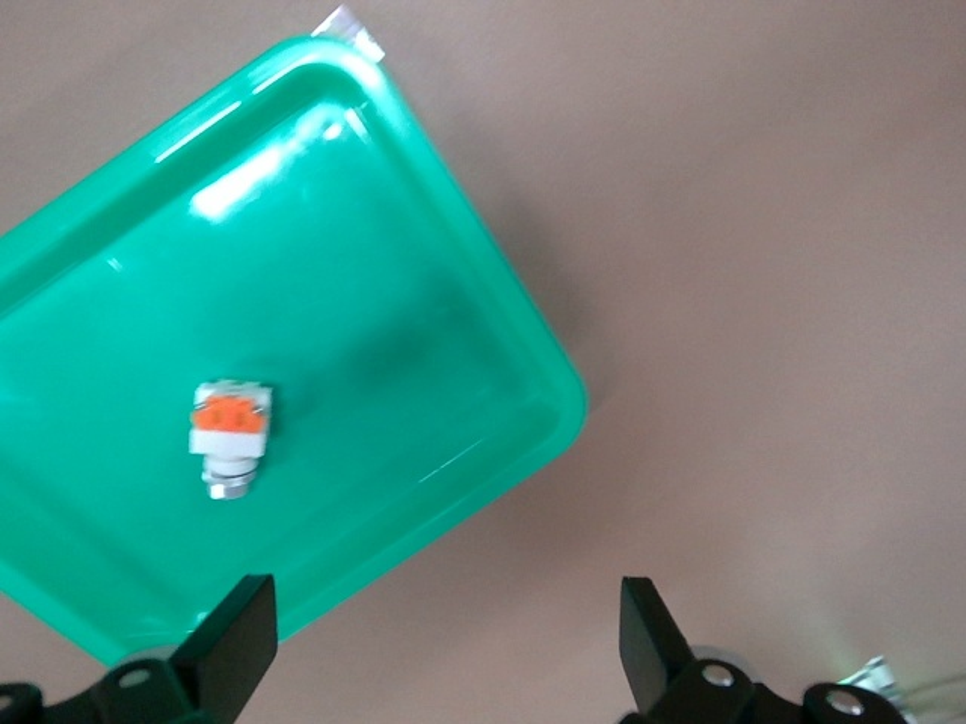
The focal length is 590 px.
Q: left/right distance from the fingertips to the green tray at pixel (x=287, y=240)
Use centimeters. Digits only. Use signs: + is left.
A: +10
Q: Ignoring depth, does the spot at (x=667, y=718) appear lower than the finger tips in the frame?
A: yes
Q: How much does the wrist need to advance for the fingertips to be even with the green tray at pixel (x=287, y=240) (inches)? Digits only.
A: 6
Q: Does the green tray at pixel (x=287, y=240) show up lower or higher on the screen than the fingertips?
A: higher
